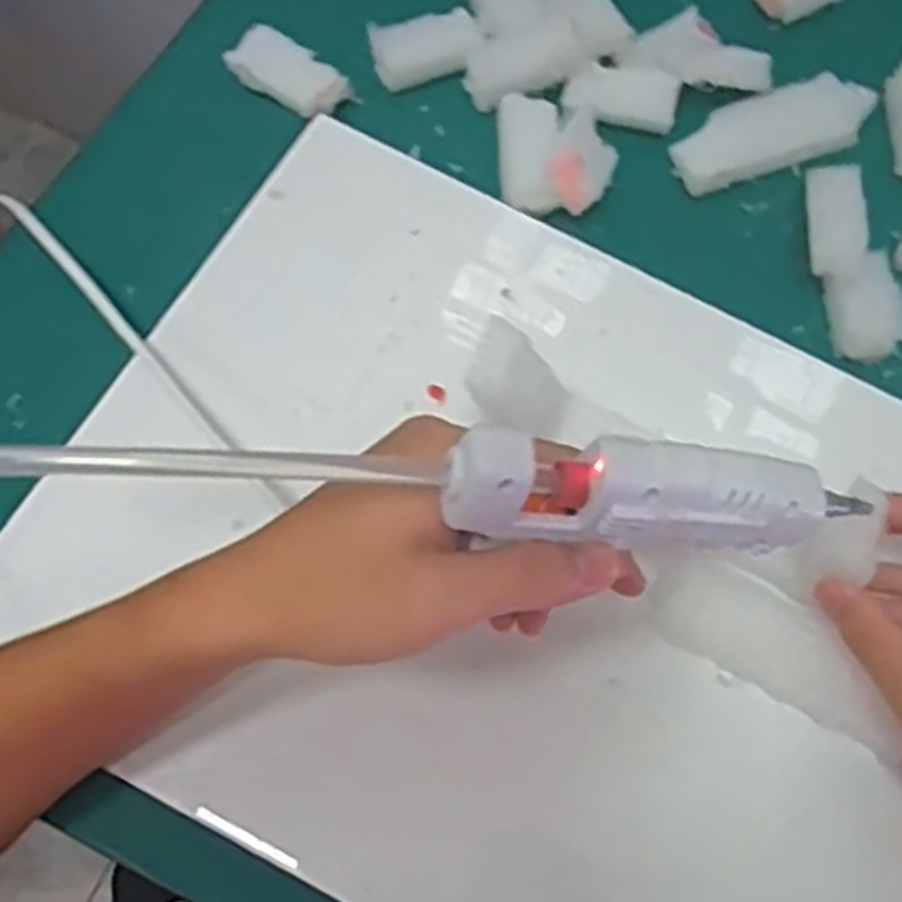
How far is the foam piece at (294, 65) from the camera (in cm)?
47.3
